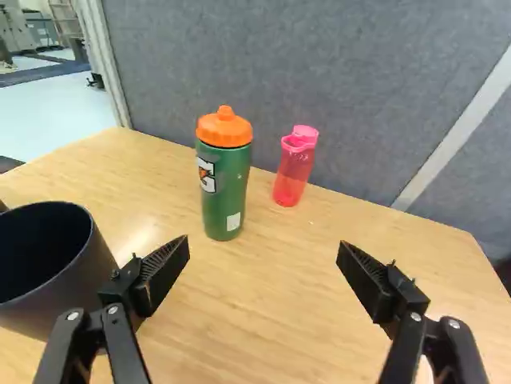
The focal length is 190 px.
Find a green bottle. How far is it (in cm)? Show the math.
Pixel: (225, 180)
Endpoints: (198, 173), (248, 173)
Size in the image = 248 − 198 = 50 px
True size ≈ 7.0 cm
Depth = focal length × true size ÷ size in the image = 190 × 7.0 ÷ 50 = 26.6 cm
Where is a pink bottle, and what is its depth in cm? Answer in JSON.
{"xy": [295, 167], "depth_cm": 37.0}
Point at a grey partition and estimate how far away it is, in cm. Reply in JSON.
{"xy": [271, 72], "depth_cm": 42.0}
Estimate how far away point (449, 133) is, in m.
0.390
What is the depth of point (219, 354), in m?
0.232
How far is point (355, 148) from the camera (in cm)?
46.8
